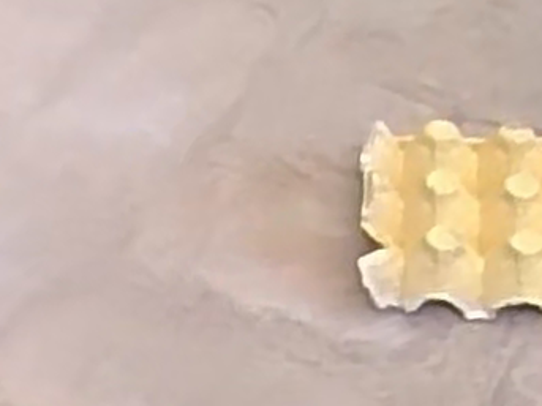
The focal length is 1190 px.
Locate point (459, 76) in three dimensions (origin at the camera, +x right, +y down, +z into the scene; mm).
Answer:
(136, -91, 858)

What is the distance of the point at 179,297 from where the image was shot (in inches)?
28.70

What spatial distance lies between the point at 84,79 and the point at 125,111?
5.2 centimetres

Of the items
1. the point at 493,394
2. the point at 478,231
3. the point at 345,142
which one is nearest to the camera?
the point at 493,394

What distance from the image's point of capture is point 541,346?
2.243ft

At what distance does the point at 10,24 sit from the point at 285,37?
0.713ft

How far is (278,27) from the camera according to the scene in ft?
3.049

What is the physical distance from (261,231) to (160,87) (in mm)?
179

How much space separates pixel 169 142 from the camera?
2.758ft

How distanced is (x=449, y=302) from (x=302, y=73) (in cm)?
26.2

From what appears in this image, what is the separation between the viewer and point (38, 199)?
80.7 centimetres

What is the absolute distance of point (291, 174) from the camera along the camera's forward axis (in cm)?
80.2

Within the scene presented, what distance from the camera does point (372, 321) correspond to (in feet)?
2.308

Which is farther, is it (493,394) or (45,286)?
(45,286)

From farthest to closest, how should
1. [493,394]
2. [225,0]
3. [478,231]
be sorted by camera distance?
[225,0] > [478,231] > [493,394]

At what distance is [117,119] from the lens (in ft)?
2.809

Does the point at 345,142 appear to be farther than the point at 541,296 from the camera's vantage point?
Yes

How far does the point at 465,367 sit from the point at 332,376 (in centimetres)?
7.7

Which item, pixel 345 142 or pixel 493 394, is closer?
pixel 493 394

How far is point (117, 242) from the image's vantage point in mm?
771

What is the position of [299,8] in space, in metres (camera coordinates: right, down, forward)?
(0.022, -0.152, 0.937)

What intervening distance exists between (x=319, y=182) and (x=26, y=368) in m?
0.226

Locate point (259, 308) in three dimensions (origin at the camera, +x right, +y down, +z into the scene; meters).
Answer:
(-0.007, 0.064, 0.718)
